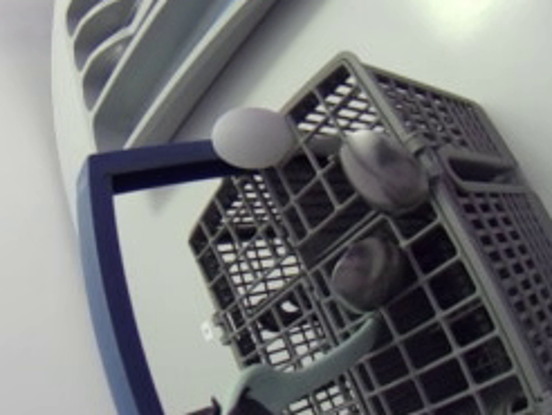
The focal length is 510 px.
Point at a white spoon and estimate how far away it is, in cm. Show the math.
Position in the image: (252, 135)
Opposite edges: (209, 140), (297, 140)
Apparent size = 297 - 209 = 88 px
Physical size ≈ 3.8 cm
Depth = focal length * physical size / apparent size = 510 * 3.8 / 88 = 22.0 cm
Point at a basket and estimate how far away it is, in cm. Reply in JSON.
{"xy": [490, 321], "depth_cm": 16.0}
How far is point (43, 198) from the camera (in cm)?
79.0
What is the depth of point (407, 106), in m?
0.195
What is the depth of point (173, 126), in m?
0.483
